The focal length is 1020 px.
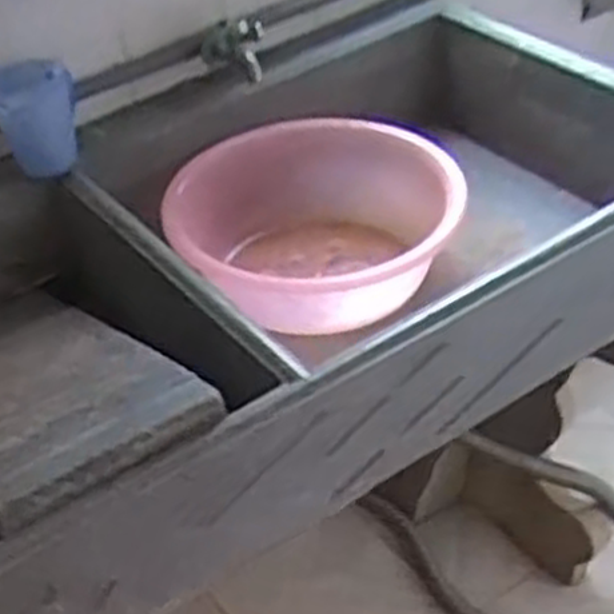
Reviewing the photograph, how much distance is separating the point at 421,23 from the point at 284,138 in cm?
31.7

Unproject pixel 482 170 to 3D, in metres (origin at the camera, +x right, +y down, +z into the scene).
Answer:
(0.245, -0.189, 1.484)

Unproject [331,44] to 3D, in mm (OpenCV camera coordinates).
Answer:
(33, -363, 1481)

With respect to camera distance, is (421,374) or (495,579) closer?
(421,374)

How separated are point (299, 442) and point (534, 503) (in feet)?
2.581

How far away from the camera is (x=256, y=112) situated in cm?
140.2

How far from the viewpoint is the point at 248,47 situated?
1.343 m

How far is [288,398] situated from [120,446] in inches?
6.46

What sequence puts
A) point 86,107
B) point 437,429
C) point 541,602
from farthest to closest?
point 541,602 > point 86,107 > point 437,429

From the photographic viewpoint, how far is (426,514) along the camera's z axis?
171.0 centimetres

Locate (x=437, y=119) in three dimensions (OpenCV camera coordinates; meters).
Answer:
(0.197, -0.283, 1.616)

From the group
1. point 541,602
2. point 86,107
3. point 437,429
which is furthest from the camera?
point 541,602

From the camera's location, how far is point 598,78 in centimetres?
140.0

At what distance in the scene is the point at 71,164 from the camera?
129.0 cm

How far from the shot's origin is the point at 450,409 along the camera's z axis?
1084 millimetres

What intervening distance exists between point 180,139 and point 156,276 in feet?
0.956

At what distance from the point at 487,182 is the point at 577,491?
480mm

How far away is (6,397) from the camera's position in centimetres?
99.7

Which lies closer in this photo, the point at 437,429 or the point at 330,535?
the point at 437,429

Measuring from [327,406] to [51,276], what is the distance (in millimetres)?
468

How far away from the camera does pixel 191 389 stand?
3.020 feet

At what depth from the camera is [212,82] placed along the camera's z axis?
53.72 inches

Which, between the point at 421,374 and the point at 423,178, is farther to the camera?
the point at 423,178
